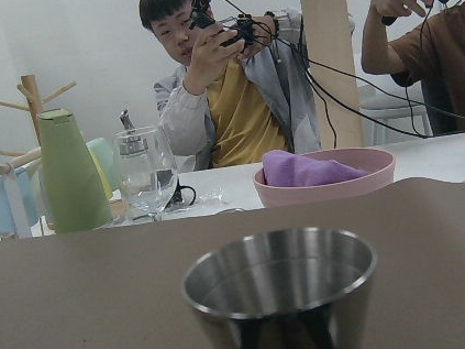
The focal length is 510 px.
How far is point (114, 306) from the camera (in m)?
0.381
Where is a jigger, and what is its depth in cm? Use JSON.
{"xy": [278, 297], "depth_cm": 14.7}
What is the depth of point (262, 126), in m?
1.533
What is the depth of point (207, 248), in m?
0.464
